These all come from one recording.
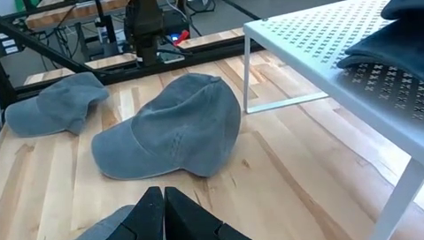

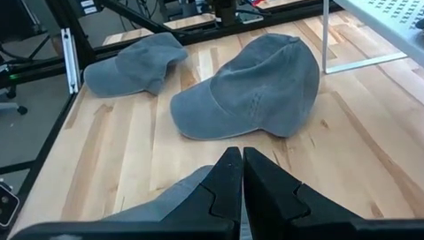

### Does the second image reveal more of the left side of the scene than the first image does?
yes

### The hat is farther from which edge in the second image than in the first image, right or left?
left

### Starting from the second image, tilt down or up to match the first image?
up

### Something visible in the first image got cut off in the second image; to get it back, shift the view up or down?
up

